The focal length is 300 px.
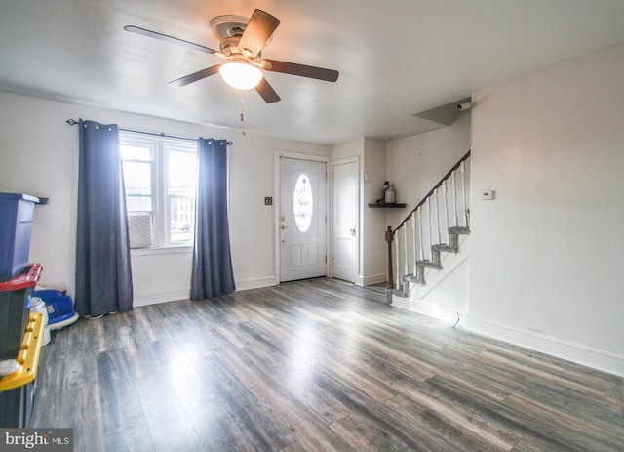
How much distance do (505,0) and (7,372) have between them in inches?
132

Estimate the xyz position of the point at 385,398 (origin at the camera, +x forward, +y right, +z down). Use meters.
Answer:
(2.14, 0.52, 1.22)

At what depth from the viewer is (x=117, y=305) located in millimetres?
3941

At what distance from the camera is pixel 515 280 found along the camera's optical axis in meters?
3.02

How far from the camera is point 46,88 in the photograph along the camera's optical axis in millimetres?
3256

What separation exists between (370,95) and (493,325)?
282 centimetres

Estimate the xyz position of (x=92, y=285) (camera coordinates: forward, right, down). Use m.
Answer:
(3.75, -2.73, 0.74)

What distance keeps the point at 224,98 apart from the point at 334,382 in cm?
316

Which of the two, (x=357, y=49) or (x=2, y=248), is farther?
(x=357, y=49)

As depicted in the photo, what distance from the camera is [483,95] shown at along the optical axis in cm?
321

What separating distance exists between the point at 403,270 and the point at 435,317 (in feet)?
5.34

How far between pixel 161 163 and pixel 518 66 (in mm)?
4396

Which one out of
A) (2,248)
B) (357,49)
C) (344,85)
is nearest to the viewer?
(2,248)

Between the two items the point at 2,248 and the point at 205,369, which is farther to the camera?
the point at 205,369

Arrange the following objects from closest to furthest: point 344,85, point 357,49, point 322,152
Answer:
point 357,49
point 344,85
point 322,152

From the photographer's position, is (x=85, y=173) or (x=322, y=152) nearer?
(x=85, y=173)

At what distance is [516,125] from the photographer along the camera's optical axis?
299 cm

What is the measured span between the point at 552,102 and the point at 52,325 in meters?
5.48

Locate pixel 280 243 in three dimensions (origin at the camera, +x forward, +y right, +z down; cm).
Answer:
(550, -58, 32)

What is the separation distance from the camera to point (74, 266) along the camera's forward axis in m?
3.75

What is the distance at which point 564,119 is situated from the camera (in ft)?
8.86

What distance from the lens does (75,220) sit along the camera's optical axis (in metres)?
3.76

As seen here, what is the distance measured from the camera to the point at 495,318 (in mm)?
3182
